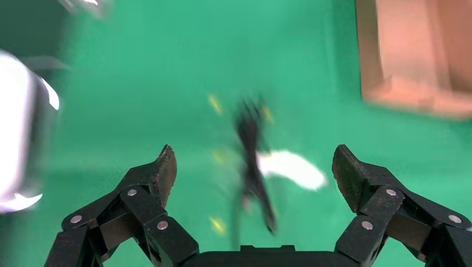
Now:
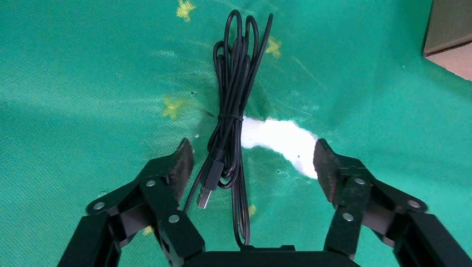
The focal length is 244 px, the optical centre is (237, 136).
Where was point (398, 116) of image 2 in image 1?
[359, 134]
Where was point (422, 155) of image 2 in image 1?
[384, 156]
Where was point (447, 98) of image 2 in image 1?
[390, 116]
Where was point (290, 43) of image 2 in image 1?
[279, 107]
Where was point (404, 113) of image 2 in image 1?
[362, 131]
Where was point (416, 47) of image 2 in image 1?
[358, 90]
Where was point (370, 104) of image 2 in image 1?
[337, 131]
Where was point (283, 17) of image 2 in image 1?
[271, 94]
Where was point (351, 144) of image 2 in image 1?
[331, 157]
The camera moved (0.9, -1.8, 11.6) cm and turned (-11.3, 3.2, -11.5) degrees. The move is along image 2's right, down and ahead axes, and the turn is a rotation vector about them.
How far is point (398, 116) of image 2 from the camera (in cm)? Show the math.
Same point in image 1: (359, 134)
Lens distortion: small
Corrected for the turn = (359, 134) rotated by (11.3, -3.2, 11.5) degrees = (346, 109)
Disparity in x = 346 - 398 = -52 px
Pixels from centre = 346 - 237 = 109 px
Depth = (focal length · move right - pixels from centre · move ahead) / disparity = (244 · 0.9 - 109 · 11.6) / (-52) = (219.6 - 1264.4) / (-52) = -1044.8 / (-52) = 20.1 cm
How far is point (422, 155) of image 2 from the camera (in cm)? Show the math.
Same point in image 1: (384, 156)
Lens distortion: small
Corrected for the turn = (384, 156) rotated by (11.3, -3.2, 11.5) degrees = (363, 135)
Disparity in x = 363 - 422 = -59 px
Pixels from centre = 363 - 237 = 126 px
Depth = (focal length · move right - pixels from centre · move ahead) / disparity = (244 · 0.9 - 126 · 11.6) / (-59) = (219.6 - 1461.6) / (-59) = -1242 / (-59) = 21.1 cm
